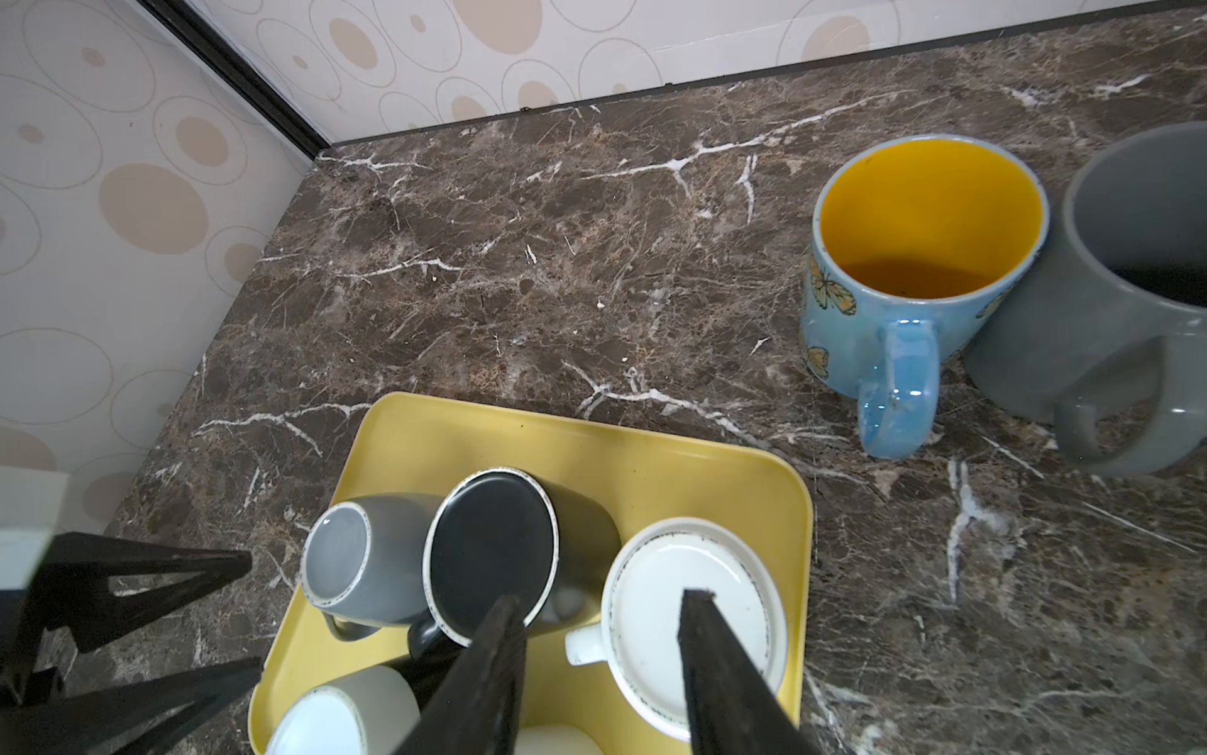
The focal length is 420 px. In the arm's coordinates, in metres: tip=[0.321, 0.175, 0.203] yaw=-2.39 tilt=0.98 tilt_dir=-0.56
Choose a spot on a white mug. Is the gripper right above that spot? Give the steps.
White mug: pixel (652, 611)
Where the gripper would land: (711, 602)
Gap right in the picture ≈ -0.015 m
Gap up in the picture ≈ -0.002 m
Picture right, in the arm's axes = (cos(yaw), sin(yaw)) = (cos(-2.39), sin(-2.39)) = (-0.731, -0.683)
Picture up, in the arm's axes = (-sin(yaw), cos(yaw)) = (0.683, -0.731)
Move = gap right * picture right + gap up * picture up = -0.015 * (-0.731, -0.683) + (-0.002) * (0.683, -0.731) = (0.010, 0.012) m
Goal = tip + move = (0.321, 0.175) + (0.010, 0.012) = (0.331, 0.187) m
Distance to move = sqrt(0.010^2 + 0.012^2) = 0.016 m
Lined up (within 0.02 m)? 0.016 < 0.02, so yes
